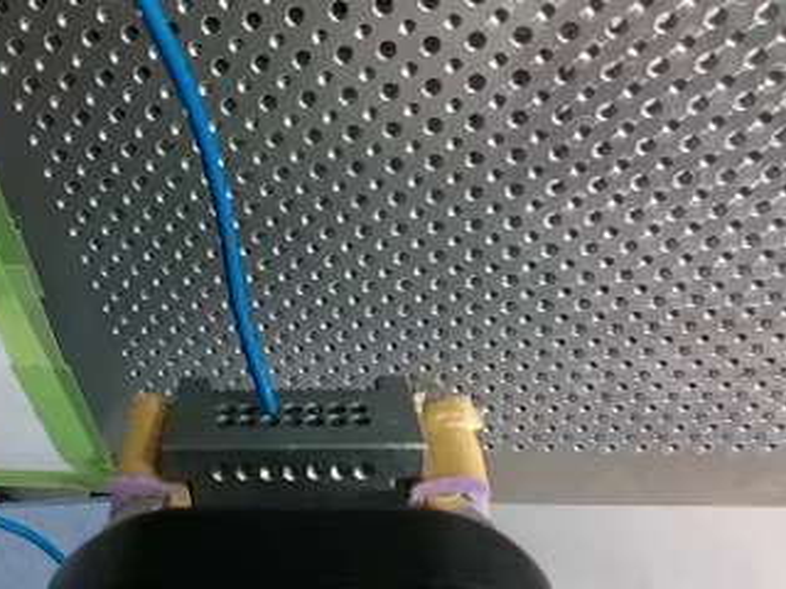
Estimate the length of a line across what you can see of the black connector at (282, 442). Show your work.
Physical span ~ 3.9 cm
Edges: (163, 444), (421, 441)
Span in the image = sqrt((421 - 163)**2 + (444 - 441)**2) = 258 px
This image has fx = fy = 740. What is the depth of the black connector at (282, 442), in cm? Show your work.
Depth = focal length * physical span / span in the image = 740 * 3.9 / 258 = 11.2 cm
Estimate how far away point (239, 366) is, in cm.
50.0
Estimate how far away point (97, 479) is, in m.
0.62
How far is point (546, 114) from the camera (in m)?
0.35
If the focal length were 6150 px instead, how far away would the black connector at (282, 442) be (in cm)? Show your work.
Depth = focal length * physical span / span in the image = 6150 * 3.9 / 258 = 93.0 cm
